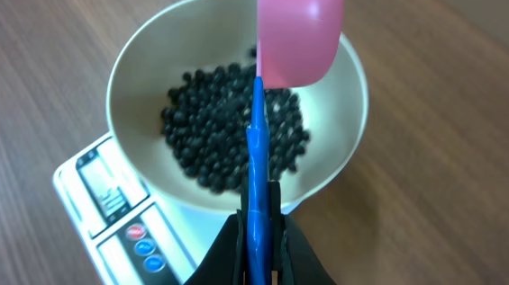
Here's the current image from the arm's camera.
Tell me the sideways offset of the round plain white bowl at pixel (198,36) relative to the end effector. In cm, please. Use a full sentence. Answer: The side-to-side move that centers the gripper on the round plain white bowl at pixel (198,36) is 5.4 centimeters left.
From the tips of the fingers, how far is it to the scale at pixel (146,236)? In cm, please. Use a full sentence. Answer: The scale at pixel (146,236) is located 16.8 centimeters from the end effector's fingertips.
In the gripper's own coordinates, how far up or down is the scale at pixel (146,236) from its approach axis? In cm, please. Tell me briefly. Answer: Shift 10.3 centimeters down.
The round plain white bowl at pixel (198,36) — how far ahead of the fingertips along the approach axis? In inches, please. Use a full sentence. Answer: The forward distance from the fingertips along the tool axis to the round plain white bowl at pixel (198,36) is 7.0 inches.
